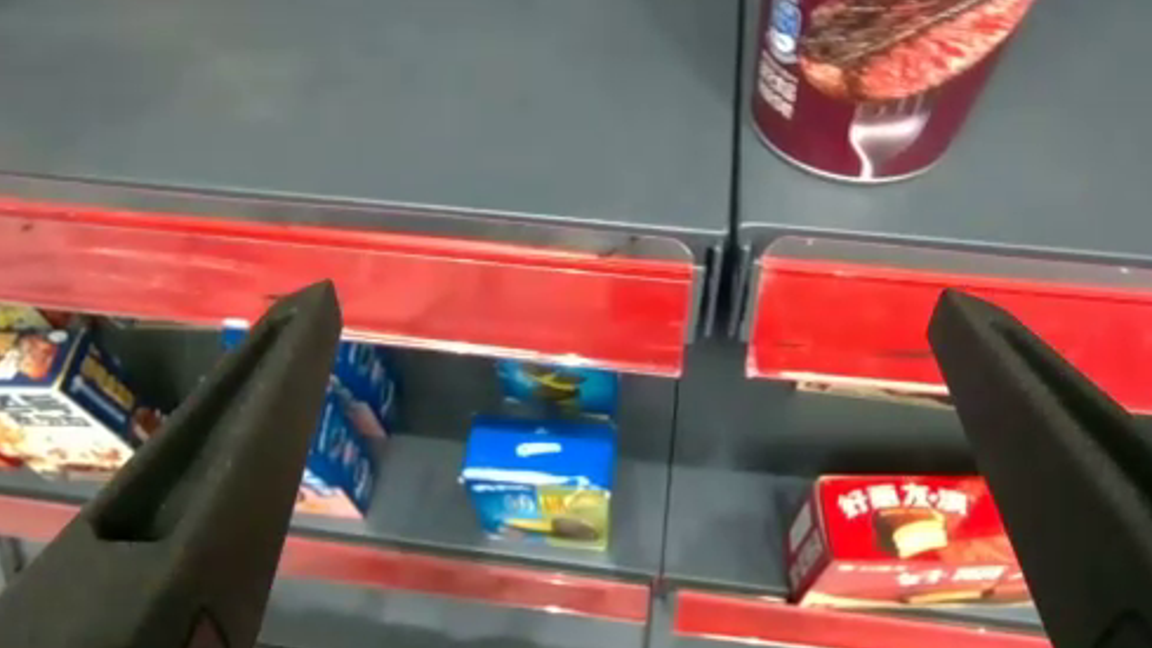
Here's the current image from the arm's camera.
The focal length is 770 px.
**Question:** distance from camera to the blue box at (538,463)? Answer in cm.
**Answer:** Close to 49.6 centimetres.

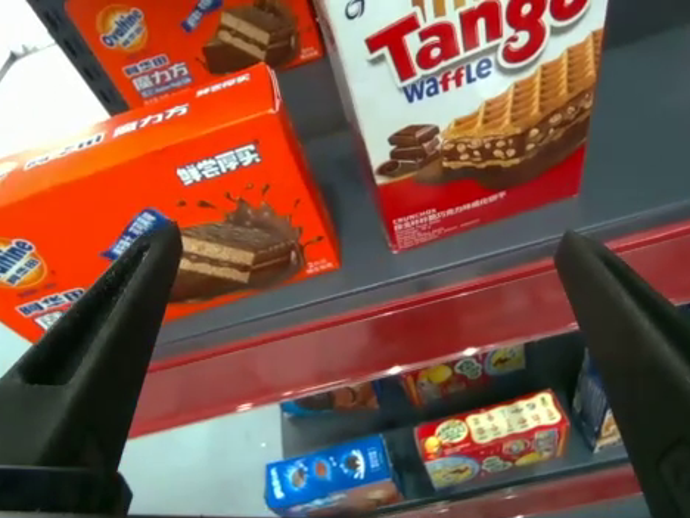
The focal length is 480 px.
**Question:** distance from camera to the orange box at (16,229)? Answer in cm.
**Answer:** Close to 20.3 centimetres.

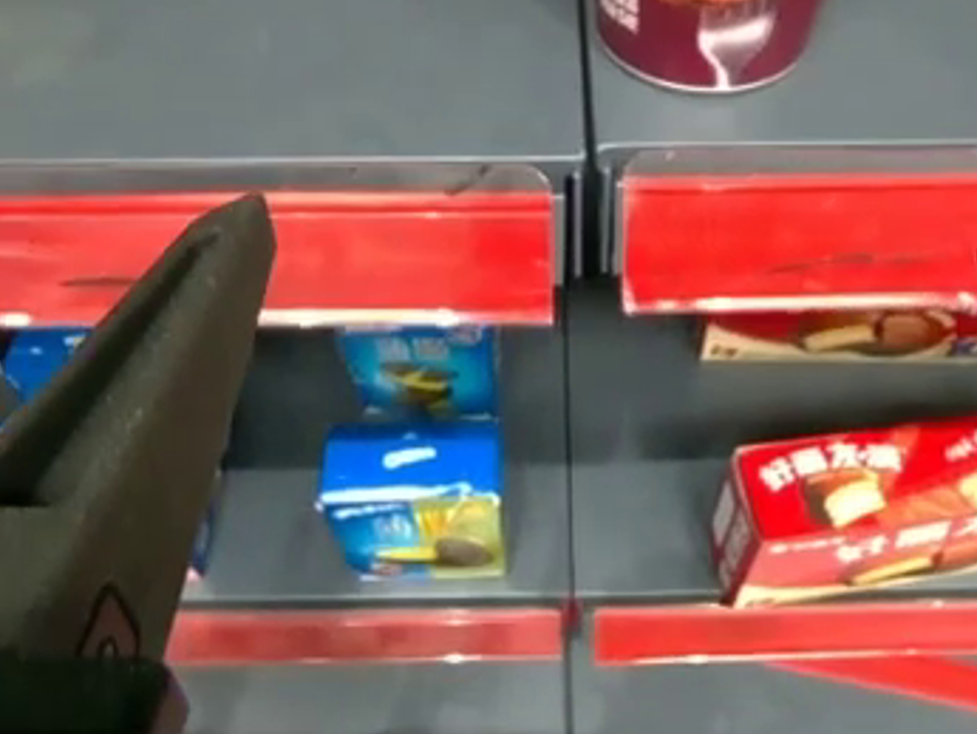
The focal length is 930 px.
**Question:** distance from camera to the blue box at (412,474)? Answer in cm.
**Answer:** Close to 50.0 centimetres.

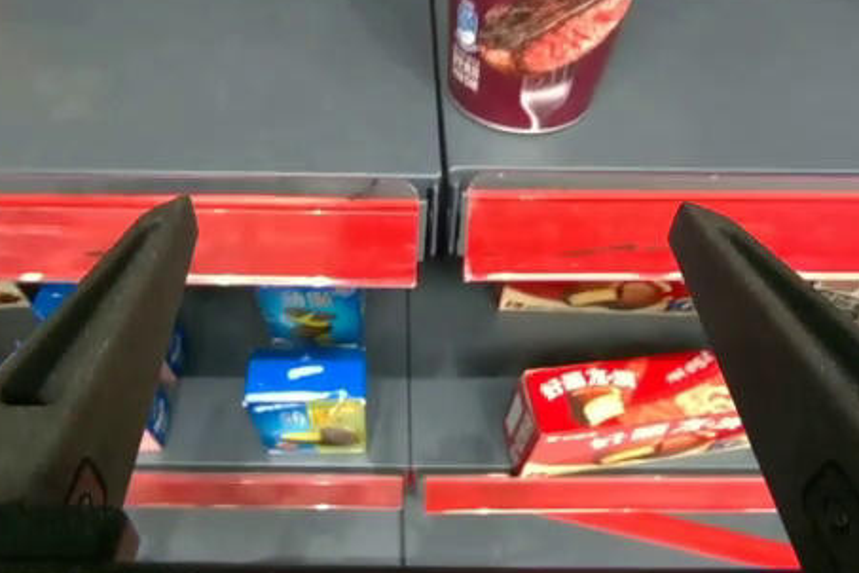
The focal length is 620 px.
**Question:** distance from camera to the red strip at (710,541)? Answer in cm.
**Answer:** Close to 84.0 centimetres.

